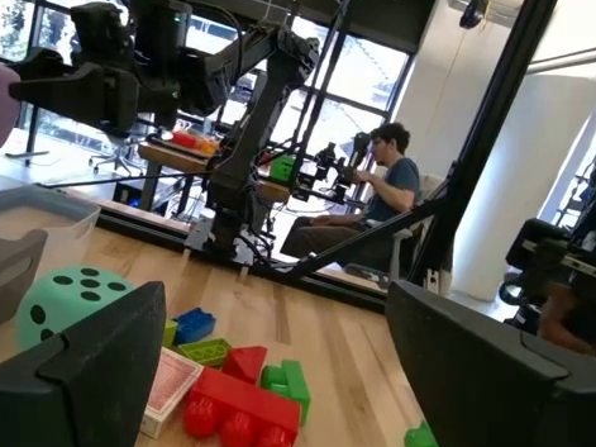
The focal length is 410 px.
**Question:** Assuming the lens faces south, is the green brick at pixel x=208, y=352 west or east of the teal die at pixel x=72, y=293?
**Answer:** west

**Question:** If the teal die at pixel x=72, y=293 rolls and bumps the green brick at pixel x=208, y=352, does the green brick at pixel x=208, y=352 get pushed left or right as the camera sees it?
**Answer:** right

